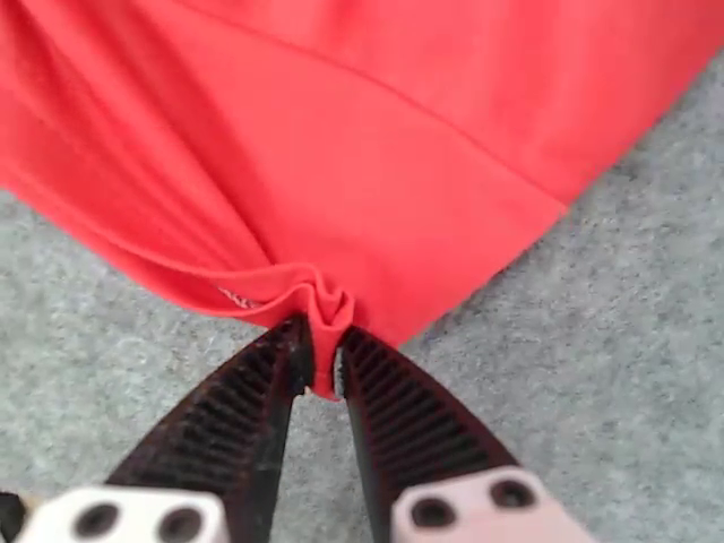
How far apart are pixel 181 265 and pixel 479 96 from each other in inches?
3.40

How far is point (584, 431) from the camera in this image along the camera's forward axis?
17.1 centimetres

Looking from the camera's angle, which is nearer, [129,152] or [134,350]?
[129,152]

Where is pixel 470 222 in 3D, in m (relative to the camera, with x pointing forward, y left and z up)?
(0.139, -0.031, 0.012)

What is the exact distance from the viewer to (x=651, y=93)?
0.426 ft

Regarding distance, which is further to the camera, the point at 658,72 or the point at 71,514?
the point at 658,72

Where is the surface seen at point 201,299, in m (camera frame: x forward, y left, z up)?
(0.136, 0.041, -0.009)

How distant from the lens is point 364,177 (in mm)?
134

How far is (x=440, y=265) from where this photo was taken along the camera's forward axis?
5.60 inches

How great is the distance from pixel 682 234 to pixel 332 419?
11.7 cm

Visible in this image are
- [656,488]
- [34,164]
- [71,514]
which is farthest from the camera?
[656,488]

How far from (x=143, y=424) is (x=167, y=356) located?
0.97 inches

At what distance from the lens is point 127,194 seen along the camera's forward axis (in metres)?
0.128

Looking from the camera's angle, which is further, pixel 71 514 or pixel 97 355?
pixel 97 355

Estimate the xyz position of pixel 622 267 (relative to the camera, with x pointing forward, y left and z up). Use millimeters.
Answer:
(151, -78, -1)

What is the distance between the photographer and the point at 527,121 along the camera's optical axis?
0.132 m

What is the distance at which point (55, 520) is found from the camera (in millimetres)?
70

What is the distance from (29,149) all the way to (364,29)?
8.3 cm

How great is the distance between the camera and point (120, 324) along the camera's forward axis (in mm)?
144

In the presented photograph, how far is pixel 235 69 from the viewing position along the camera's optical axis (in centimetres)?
12.3

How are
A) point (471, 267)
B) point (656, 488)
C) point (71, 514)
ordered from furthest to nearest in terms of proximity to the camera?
point (656, 488) > point (471, 267) > point (71, 514)
